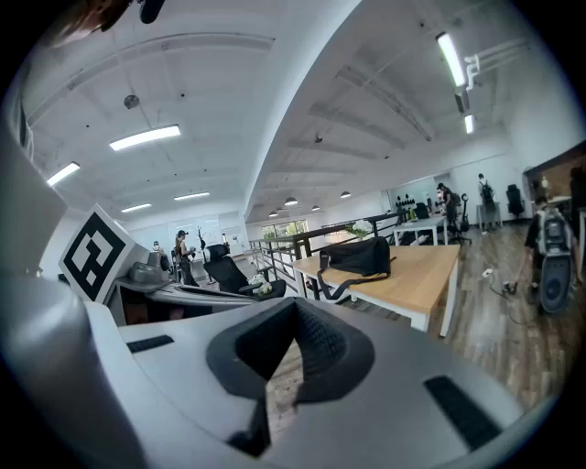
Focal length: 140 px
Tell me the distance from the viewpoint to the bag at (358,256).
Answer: 0.72 meters
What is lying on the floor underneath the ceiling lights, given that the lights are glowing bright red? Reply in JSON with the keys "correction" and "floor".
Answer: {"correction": "the ceiling lights are white, not red", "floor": "a cable is lying on it at the right"}
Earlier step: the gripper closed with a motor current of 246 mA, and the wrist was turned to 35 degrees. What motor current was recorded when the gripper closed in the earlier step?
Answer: 246 mA
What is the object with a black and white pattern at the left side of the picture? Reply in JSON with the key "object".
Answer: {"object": "a square fiducial marker"}
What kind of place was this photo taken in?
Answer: A large indoor workspace or lab
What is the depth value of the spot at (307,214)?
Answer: 6.35 meters
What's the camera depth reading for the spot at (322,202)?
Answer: 6.55 meters
